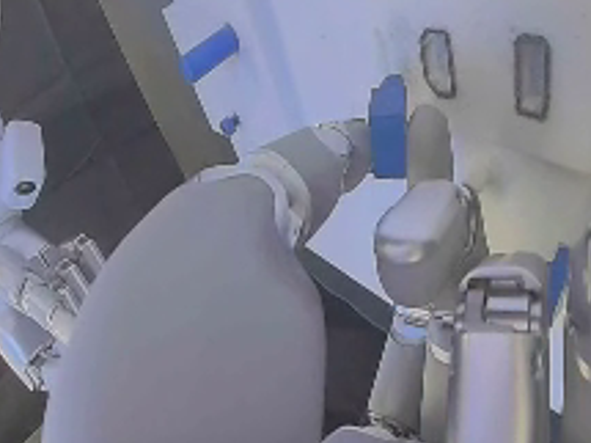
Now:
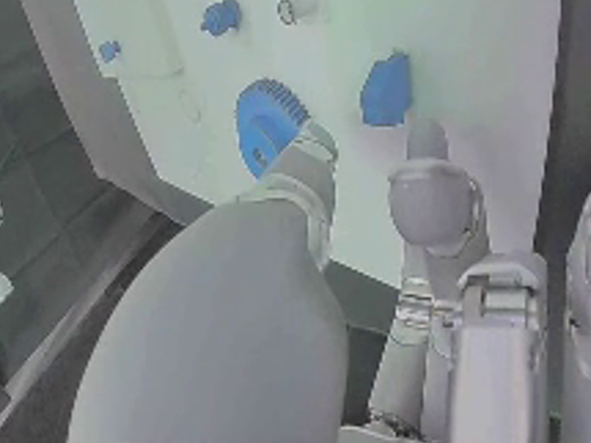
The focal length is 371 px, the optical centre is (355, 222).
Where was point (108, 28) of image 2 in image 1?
[229, 107]
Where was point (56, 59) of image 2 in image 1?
[149, 82]
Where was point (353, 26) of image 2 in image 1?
[525, 215]
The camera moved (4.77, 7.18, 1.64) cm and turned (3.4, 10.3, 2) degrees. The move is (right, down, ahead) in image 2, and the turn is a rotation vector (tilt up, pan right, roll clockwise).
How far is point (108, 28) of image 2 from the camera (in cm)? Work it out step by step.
Match in image 1: (229, 107)
Lens distortion: too large to triangulate
Depth by eye ≈ 25.7 cm
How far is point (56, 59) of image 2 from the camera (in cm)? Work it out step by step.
Match in image 1: (149, 82)
Lens distortion: too large to triangulate
Depth by eye ≈ 46.6 cm
